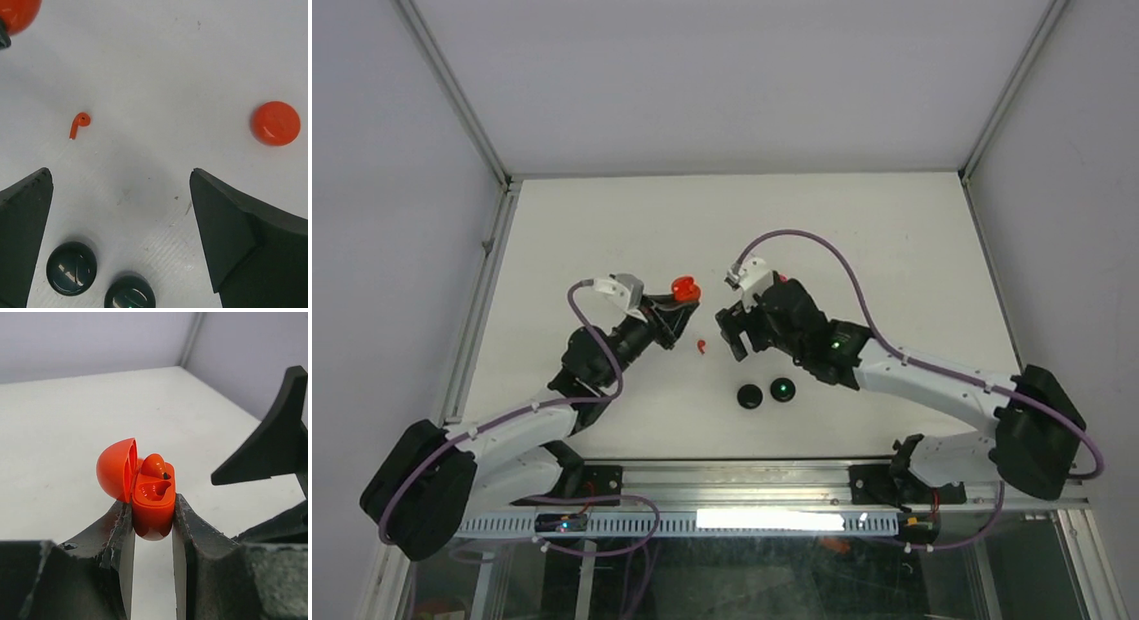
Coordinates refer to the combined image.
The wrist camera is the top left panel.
[request] the depth at the red disc at (x=276, y=122)?
[reply] 28.6 cm or so.
[request] Any idea how wide the red disc at (x=276, y=122) is?
[reply] 5.0 cm wide.
